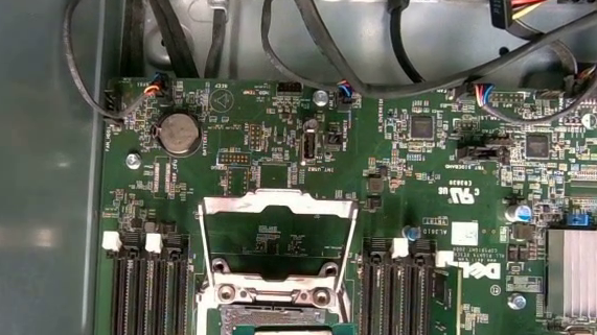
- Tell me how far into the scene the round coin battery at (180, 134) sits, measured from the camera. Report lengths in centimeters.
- Around 20.6 centimeters.
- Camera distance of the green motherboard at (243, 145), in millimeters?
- 211 millimeters from the camera.
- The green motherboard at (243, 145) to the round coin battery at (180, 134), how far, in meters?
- Estimated: 0.032 meters.
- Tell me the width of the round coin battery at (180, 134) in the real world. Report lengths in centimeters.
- Around 2.1 centimeters, I'd say.
